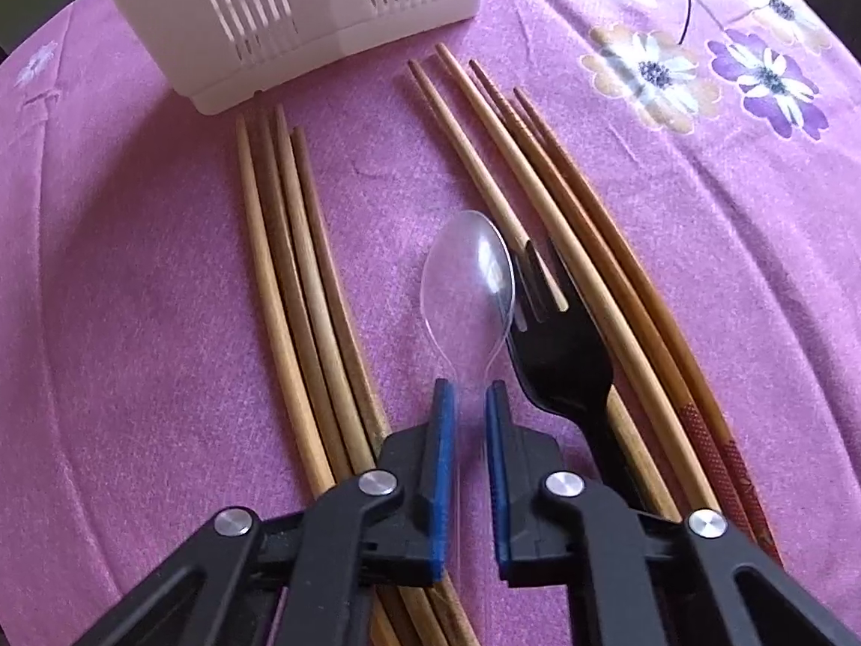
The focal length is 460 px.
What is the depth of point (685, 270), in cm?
14.6
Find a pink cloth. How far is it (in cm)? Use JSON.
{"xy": [112, 405], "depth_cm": 12.5}
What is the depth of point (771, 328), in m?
0.140
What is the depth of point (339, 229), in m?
0.147
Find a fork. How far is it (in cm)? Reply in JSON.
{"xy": [561, 360], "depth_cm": 13.1}
